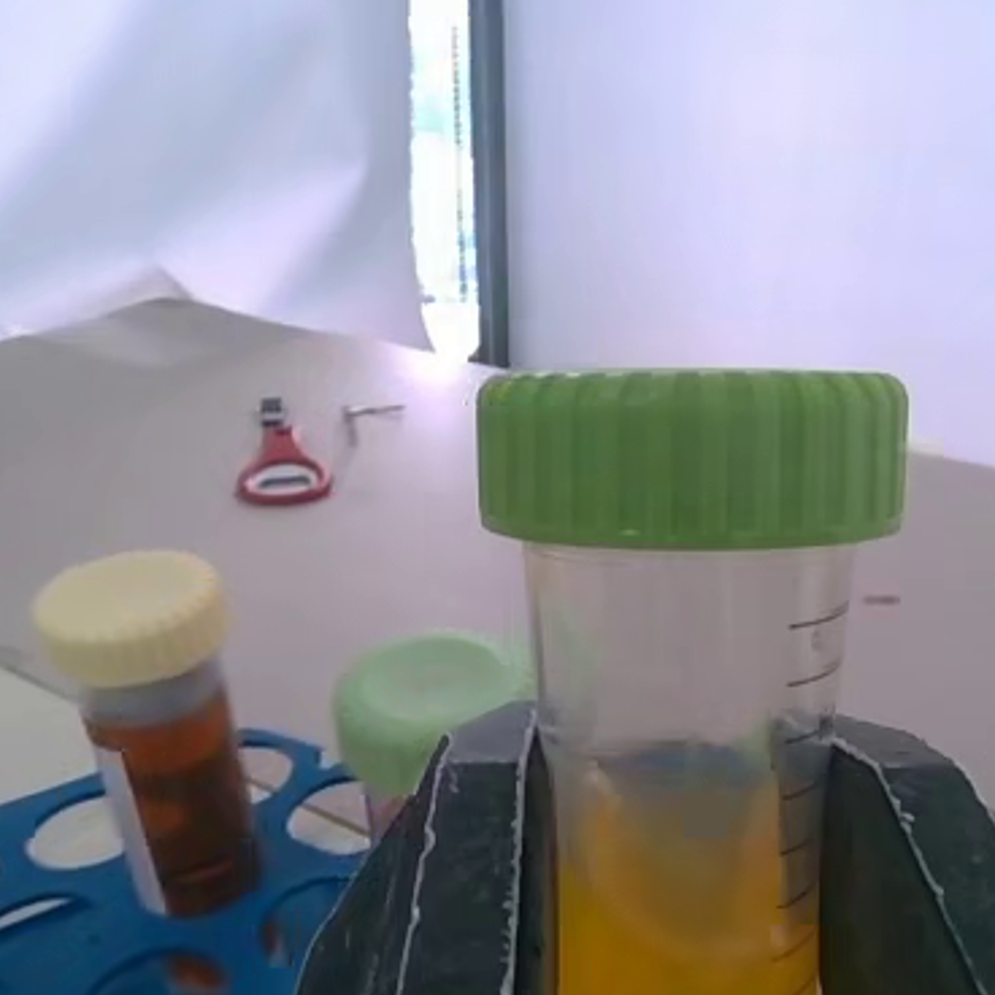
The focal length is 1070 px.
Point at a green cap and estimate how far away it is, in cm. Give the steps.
Pixel: (642, 458)
Opposite edges: (479, 459), (904, 459)
Size in pixels = 904 − 479 = 425 px
Actual size ≈ 3.1 cm
Depth = focal length × actual size / size in pixels = 1070 × 3.1 / 425 = 7.8 cm
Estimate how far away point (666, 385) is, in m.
0.071
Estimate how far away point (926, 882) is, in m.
0.068
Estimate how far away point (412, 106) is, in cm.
94.6
